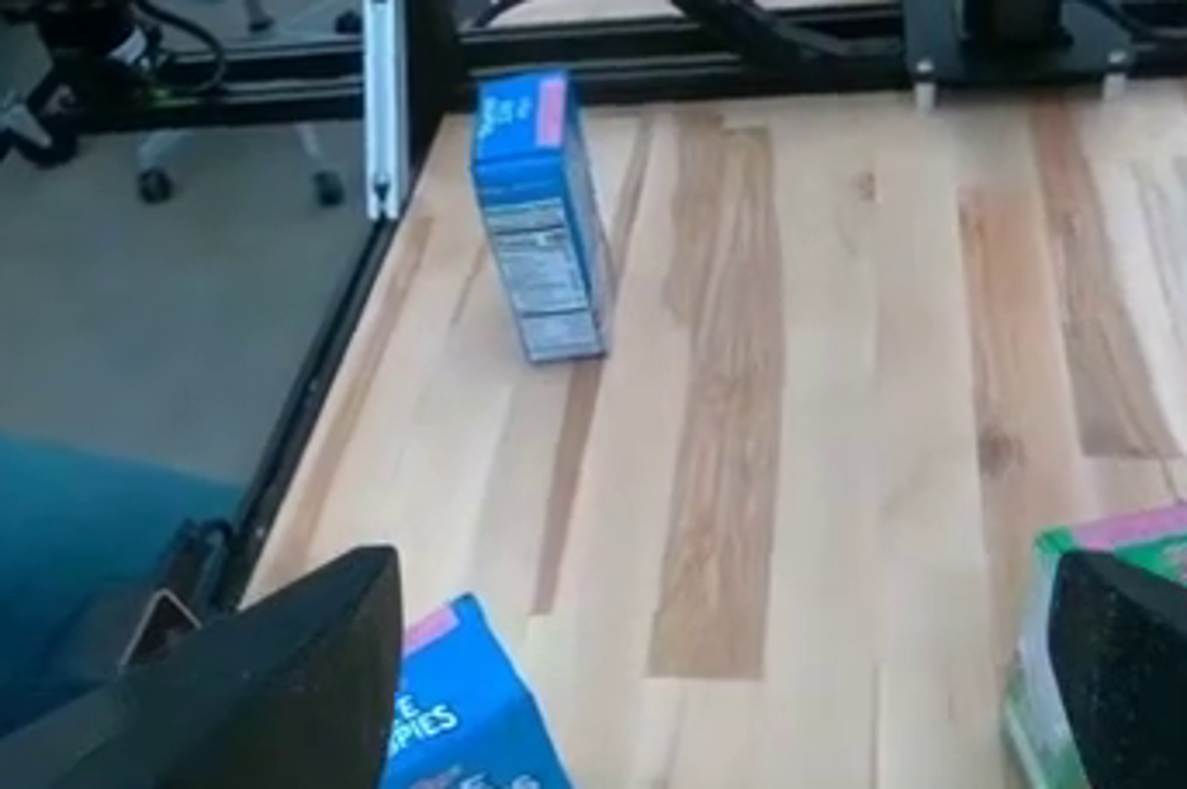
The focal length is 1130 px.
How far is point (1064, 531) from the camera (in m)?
0.325
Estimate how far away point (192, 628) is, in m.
0.458
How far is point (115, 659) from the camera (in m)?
0.421
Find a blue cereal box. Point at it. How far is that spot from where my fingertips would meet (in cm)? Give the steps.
Where the fingertips would meet: at (740, 602), depth ≈ 10.9 cm
Blue cereal box: at (534, 205), depth ≈ 50.1 cm
Forward = object depth - fingertip depth = 50.1 - 10.9 = 39.2 cm
Right of the fingertips ≈ -5.4 cm
Down from the fingertips ≈ -11.0 cm
Total distance = sqrt(forward^2 + right^2 + down^2) = sqrt(39.2^2 + (-5.4)^2 + (-11.0)^2) = 41.1 cm
